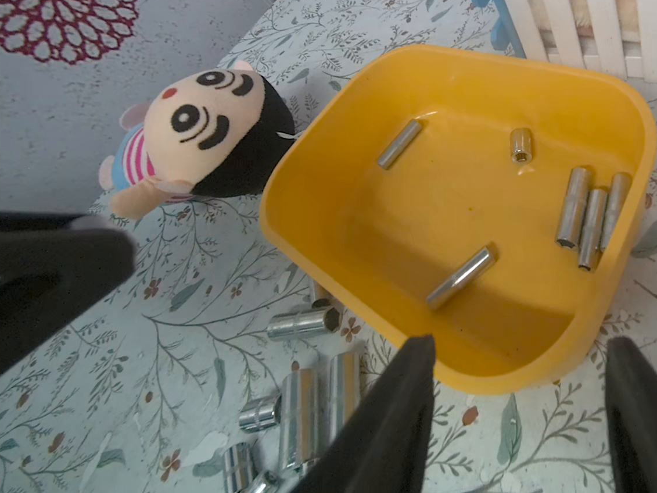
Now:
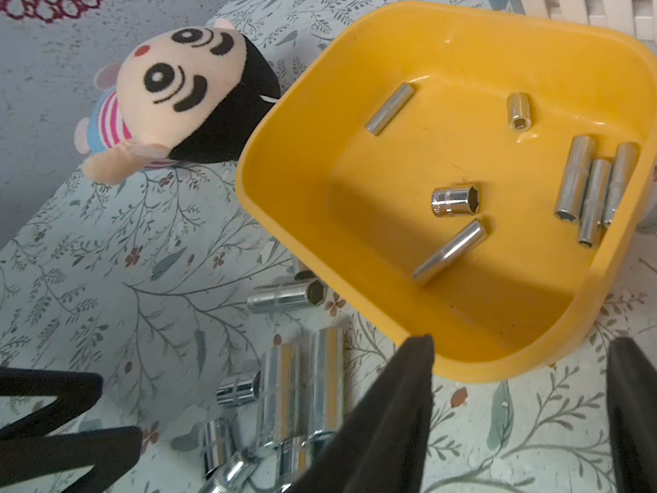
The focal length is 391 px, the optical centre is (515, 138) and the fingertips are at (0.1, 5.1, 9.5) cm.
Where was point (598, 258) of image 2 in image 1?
[596, 280]
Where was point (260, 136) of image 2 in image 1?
[281, 172]
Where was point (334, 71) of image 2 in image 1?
[348, 109]
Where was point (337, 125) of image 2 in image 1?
[351, 161]
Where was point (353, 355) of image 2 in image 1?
[369, 379]
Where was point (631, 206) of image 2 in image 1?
[625, 231]
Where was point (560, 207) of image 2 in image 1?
[560, 235]
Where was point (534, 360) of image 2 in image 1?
[539, 375]
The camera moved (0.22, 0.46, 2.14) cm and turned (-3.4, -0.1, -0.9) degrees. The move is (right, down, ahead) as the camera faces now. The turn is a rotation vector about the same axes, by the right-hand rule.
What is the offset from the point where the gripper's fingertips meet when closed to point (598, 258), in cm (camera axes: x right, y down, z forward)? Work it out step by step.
Match in image 1: (596, 280)
Lens distortion: small
Corrected for the turn = (596, 280) rotated by (3.4, 0.1, 0.9) degrees = (593, 256)
Parallax in x = 593 - 598 = -5 px, too small to triangulate
Estimated depth: about 14.1 cm
Right of the camera: about 3.0 cm
Down from the camera: about 4.0 cm
From the fingertips = (right, down, depth) - fingertips = (3.0, 4.0, 14.1) - (0.1, 5.1, 9.5) = (2.9, -1.1, 4.6) cm
If I closed now, would that point be between the fingertips? no
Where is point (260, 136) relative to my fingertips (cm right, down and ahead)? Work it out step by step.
Match in image 1: (281, 172)
Lens distortion: small
Corrected for the turn = (281, 172) rotated by (3.4, 0.1, 0.9) degrees = (282, 145)
Parallax in x = 282 - 260 = 22 px
Pixels from centre = 282 - 515 = -233 px
Depth = (focal length * move right - pixels from centre * move ahead) / parallax = (391 * 0.22 - (-233) * 2.14) / 22 = (86.02 - (-498.62)) / 22 = 584.64 / 22 = 26.6 cm
Right of the camera = (x - centre x) * depth / focal length = (260 - 515) * 26.6 / 391 = -17.3 cm
Down from the camera = (y - centre y) * depth / focal length = (136 - 138) * 26.6 / 391 = -0.1 cm
From the fingertips = (right, down, depth) - fingertips = (-17.3, -0.1, 26.6) - (0.1, 5.1, 9.5) = (-17.4, -5.2, 17.1) cm
If I closed now, would that point be between the fingertips? no
